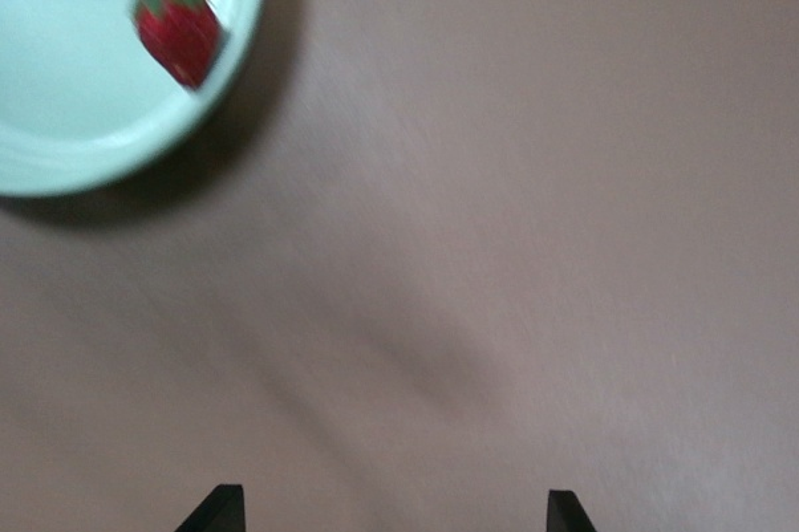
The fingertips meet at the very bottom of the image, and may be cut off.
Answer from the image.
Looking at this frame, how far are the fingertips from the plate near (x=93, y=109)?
212 millimetres.
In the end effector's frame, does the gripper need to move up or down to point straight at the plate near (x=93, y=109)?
Up.
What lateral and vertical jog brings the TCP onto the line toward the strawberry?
Left by 87 millimetres and up by 173 millimetres.
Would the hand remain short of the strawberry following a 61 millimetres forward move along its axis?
No.
